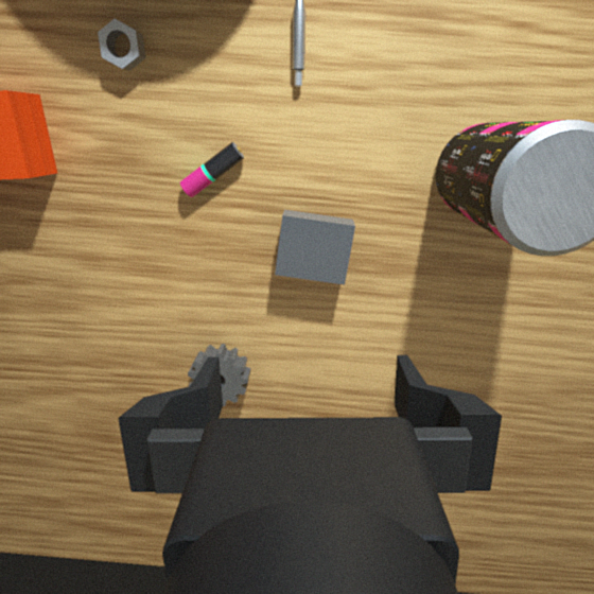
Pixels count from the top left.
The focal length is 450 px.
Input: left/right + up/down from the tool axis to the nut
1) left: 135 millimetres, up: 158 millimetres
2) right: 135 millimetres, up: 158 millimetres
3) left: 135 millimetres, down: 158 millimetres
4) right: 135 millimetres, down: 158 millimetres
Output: 1
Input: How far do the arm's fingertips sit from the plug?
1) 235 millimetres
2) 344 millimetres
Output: 1
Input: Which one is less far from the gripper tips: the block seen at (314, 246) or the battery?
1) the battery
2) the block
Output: 2
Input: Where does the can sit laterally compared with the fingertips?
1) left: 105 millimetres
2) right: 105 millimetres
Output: 2
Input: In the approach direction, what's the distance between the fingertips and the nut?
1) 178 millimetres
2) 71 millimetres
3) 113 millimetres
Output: 1
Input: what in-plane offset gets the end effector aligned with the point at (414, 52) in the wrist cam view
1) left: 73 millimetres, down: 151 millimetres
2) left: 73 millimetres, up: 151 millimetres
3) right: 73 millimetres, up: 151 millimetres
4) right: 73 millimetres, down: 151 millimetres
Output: 3
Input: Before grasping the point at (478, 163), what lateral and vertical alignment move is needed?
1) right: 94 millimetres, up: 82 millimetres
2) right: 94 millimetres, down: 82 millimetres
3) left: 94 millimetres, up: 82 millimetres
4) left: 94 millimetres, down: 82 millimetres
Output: 1
